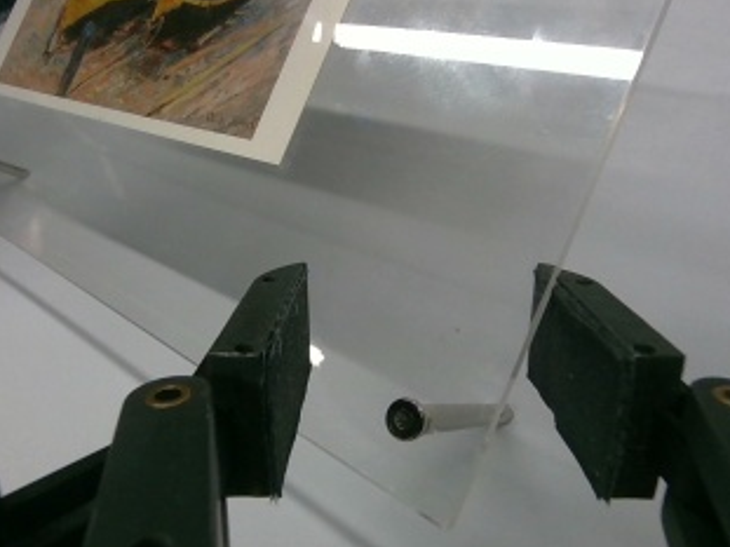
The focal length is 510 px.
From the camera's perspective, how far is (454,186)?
201 mm

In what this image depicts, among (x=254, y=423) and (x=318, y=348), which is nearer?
(x=254, y=423)

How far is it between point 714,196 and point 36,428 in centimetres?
26.1

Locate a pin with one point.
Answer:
[447, 416]

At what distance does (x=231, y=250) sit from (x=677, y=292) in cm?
16.9

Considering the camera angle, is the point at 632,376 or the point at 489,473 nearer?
the point at 632,376

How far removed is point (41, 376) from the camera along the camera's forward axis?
0.206 meters

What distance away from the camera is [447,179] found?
0.204 meters

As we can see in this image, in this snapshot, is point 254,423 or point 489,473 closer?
point 254,423

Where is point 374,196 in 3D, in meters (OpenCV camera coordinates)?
(0.004, -0.032, 0.210)

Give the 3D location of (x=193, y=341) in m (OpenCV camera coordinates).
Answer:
(-0.066, 0.027, 0.201)

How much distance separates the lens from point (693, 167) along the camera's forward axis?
187mm

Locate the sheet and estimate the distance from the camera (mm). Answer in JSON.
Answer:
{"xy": [447, 203], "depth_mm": 199}

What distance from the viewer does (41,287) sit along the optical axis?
9.48 inches

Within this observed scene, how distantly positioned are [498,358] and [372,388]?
0.042m

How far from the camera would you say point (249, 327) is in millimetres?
79

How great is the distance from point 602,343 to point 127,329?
190 millimetres

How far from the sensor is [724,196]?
17.6cm

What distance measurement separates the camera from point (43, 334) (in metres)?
0.221
